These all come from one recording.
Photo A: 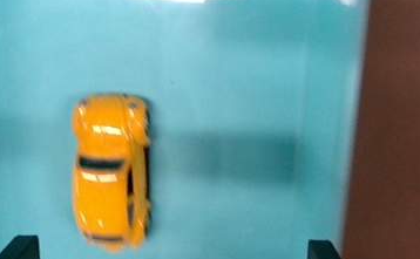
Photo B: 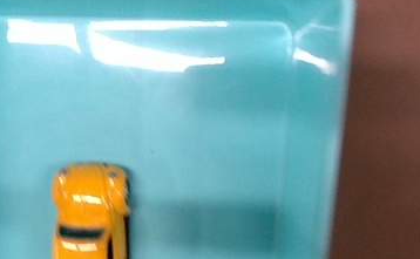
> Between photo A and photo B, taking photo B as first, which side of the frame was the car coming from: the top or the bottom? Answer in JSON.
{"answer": "the bottom"}
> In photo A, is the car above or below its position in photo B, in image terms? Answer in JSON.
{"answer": "above"}
